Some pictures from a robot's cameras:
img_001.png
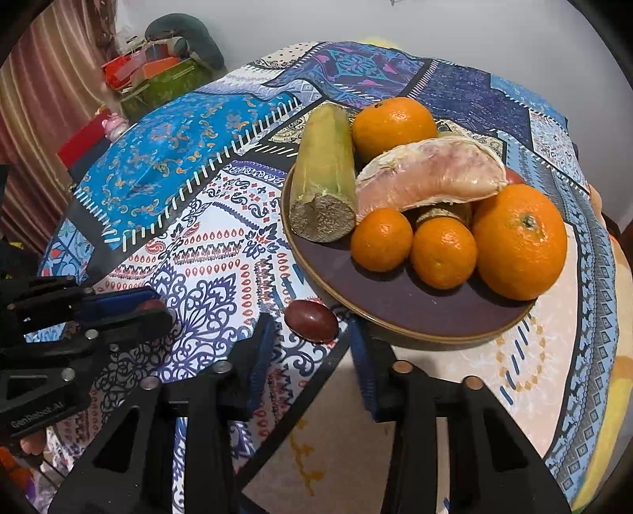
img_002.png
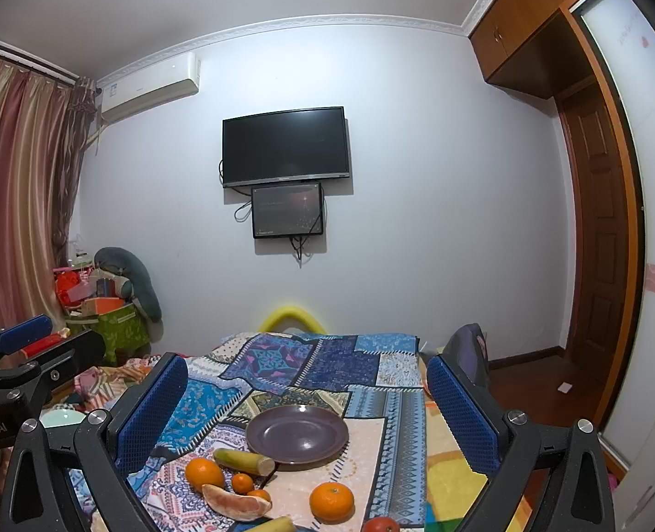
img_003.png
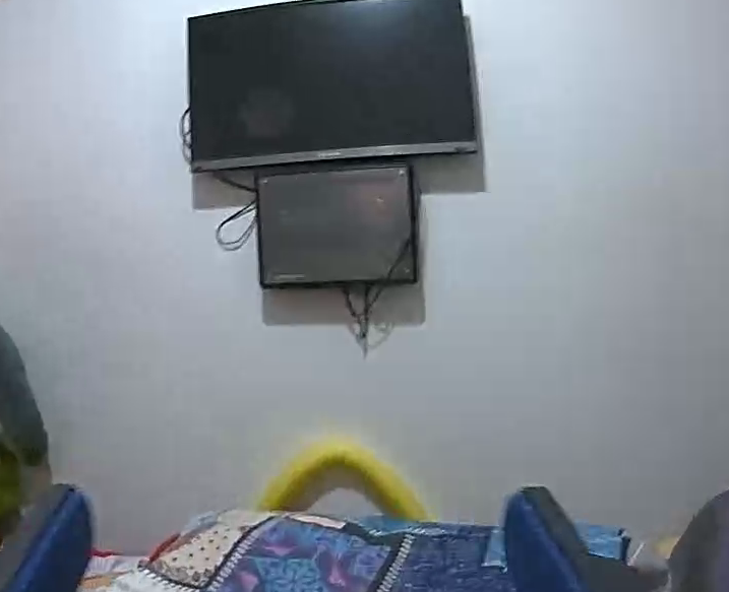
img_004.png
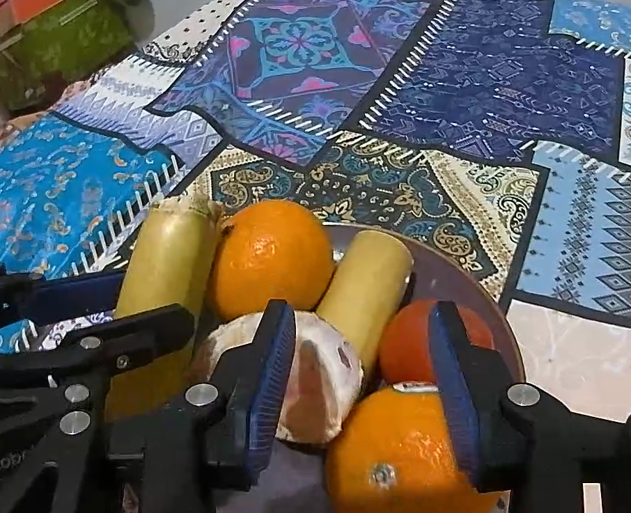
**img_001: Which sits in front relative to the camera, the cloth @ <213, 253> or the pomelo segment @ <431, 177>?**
the pomelo segment

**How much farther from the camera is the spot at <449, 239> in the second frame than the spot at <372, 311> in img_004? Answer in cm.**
139.1cm

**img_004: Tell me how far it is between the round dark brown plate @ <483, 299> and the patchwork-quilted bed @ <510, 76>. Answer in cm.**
22.4cm

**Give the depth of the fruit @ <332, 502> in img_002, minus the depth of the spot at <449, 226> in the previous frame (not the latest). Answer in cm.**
-126.8cm

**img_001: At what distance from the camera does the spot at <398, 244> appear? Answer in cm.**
11.1cm

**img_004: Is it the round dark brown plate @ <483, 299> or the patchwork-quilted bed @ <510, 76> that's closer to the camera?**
the round dark brown plate

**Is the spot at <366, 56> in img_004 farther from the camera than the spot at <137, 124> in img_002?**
nope

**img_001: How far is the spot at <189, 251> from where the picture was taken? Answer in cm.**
15.4cm

